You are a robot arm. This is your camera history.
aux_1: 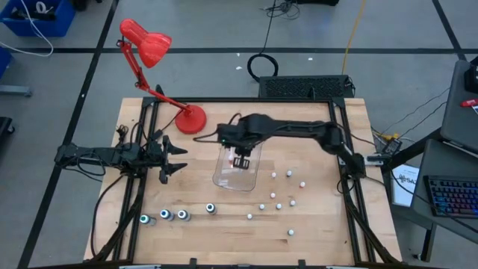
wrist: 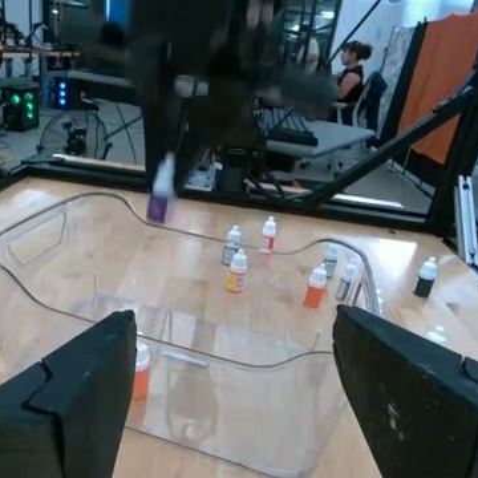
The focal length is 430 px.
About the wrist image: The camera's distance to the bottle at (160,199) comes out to 30.4 centimeters.
